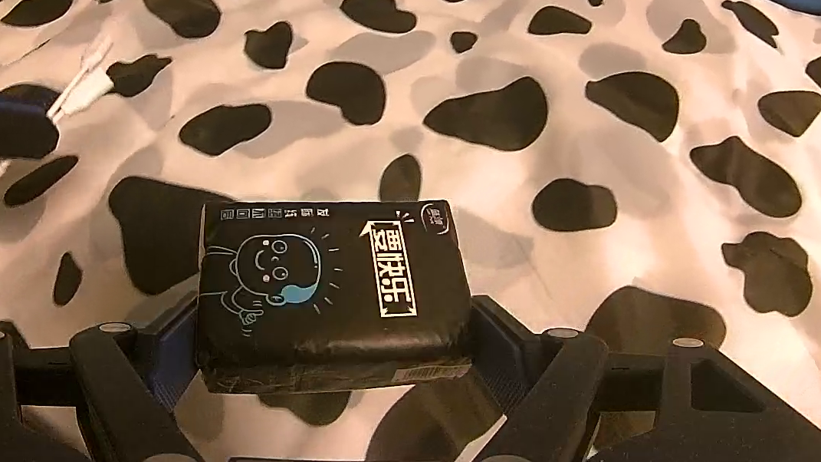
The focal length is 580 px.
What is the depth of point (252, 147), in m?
0.363
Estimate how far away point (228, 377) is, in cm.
11.4
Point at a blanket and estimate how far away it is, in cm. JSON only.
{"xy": [501, 33], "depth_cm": 42.6}
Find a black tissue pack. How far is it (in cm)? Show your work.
Pixel: (333, 286)
Endpoints: (197, 299), (470, 298)
Apparent span = sqrt((470 - 197)^2 + (299 - 298)^2) = 273 px
Physical span ≈ 6.0 cm
Distance from the camera = focal length * physical span / apparent span = 580 * 6.0 / 273 = 12.7 cm
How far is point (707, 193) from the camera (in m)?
0.296
